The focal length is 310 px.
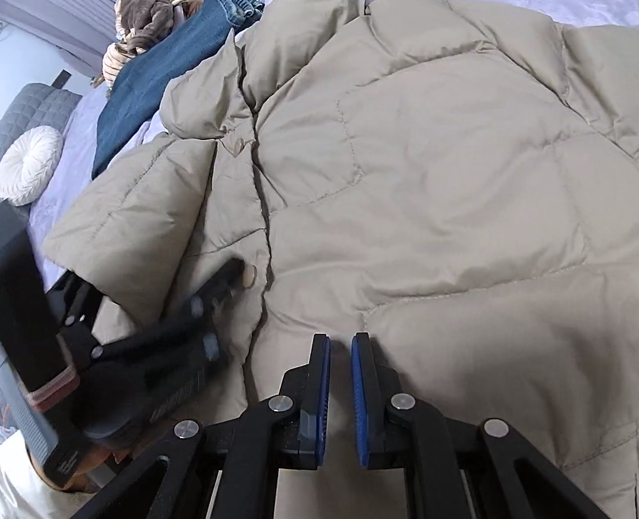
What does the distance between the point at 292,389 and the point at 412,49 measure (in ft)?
0.64

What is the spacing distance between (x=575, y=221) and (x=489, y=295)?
0.177 feet

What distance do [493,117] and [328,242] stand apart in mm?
110

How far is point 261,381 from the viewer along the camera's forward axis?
0.14m

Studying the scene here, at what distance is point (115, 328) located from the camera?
151mm

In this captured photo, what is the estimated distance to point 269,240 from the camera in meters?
0.17

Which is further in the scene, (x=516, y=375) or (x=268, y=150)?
(x=268, y=150)

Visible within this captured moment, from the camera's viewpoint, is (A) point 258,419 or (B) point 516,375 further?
(B) point 516,375

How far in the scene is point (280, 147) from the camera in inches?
7.07

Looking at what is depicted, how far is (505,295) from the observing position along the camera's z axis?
10.7 centimetres

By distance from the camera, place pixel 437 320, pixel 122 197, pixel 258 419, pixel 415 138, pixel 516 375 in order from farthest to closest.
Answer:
pixel 122 197, pixel 415 138, pixel 437 320, pixel 516 375, pixel 258 419

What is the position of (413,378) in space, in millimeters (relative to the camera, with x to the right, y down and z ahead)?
(37, 48, 112)

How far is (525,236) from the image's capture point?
0.11 meters

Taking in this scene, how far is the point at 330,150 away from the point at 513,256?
110 mm

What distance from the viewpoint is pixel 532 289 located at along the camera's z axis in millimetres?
101

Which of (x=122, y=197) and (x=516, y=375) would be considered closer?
(x=516, y=375)

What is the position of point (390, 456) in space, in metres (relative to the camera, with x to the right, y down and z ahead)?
(0.017, 0.050, 0.064)

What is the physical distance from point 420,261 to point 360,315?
0.04 metres

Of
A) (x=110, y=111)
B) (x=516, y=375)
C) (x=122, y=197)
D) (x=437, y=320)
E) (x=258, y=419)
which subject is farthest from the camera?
(x=110, y=111)

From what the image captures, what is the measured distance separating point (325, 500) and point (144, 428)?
8.5cm

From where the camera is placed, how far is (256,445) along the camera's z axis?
62mm

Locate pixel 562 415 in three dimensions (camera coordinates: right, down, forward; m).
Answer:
(0.092, 0.060, 0.078)

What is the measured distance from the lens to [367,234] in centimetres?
14.5
